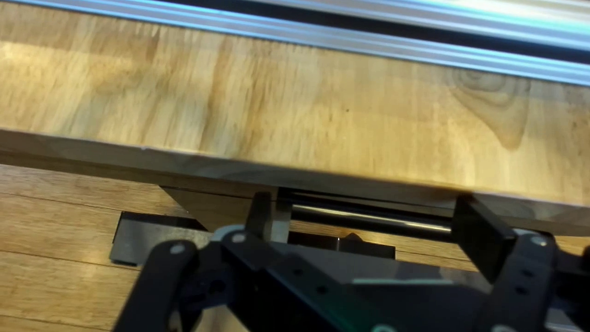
The dark shiny bar at (x=373, y=219) is at a depth of 0.20m.
From where the picture was taken, the spot at pixel (x=92, y=318) is about 0.89m away.
The camera is separated from the wooden board at (x=276, y=106) by 0.16m.
